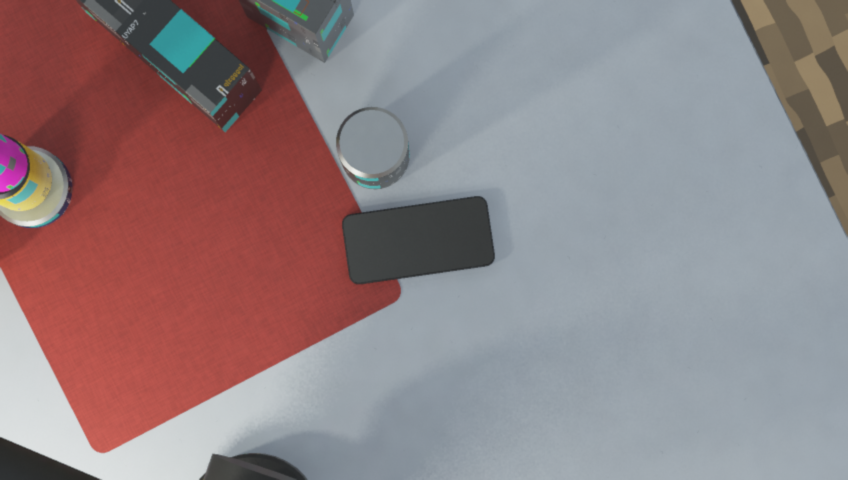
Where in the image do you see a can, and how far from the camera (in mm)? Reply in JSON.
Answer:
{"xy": [373, 147], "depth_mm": 2026}

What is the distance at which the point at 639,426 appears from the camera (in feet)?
6.92

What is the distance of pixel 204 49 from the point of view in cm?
200.4

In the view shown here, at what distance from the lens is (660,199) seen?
212.9 cm

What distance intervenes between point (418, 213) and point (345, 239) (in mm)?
83

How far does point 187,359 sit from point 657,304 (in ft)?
1.66

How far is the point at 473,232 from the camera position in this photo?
2.12 metres

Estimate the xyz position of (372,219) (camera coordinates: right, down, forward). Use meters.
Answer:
(-0.055, -0.022, 2.121)

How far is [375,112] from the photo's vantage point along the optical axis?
202.9 centimetres

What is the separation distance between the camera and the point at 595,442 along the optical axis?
2.11 metres

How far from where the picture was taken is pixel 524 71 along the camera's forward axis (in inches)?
84.35

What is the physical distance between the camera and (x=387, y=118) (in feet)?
6.66

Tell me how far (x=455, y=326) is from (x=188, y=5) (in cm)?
45.2

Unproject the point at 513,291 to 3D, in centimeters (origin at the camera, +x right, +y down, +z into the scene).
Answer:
(9.6, 5.5, 212.2)

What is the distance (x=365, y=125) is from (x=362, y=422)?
322 millimetres
